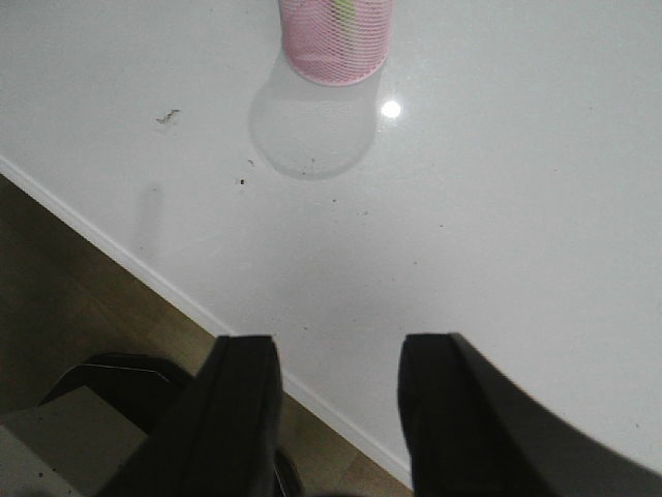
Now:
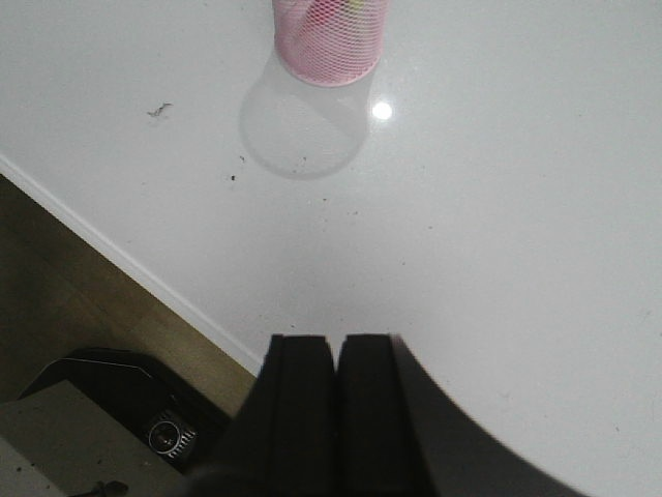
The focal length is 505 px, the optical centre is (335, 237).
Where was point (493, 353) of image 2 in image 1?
[509, 351]
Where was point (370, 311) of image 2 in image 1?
[383, 311]
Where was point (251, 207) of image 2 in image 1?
[261, 210]
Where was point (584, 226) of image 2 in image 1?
[599, 220]
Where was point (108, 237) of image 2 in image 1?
[120, 244]
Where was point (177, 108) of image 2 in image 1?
[185, 114]
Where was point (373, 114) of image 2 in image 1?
[382, 113]
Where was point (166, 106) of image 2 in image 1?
[174, 112]
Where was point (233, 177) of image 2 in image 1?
[242, 181]
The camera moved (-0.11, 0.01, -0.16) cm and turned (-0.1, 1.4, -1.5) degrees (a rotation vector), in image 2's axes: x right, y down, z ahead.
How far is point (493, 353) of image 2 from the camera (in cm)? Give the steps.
In image 1: (509, 351)
Lens distortion: small
With the camera's turn undone = (509, 351) rotated by (0.1, -1.4, 1.5) degrees = (492, 353)
Disparity in x = 492 - 493 = -1 px, too small to triangulate
Depth by eye: about 31.4 cm
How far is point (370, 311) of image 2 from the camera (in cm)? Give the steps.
In image 1: (383, 311)
Lens distortion: small
With the camera's turn undone = (383, 311) rotated by (0.1, -1.4, 1.5) degrees = (369, 311)
Disparity in x = 369 - 370 = -1 px, too small to triangulate
Depth by eye: about 32.1 cm
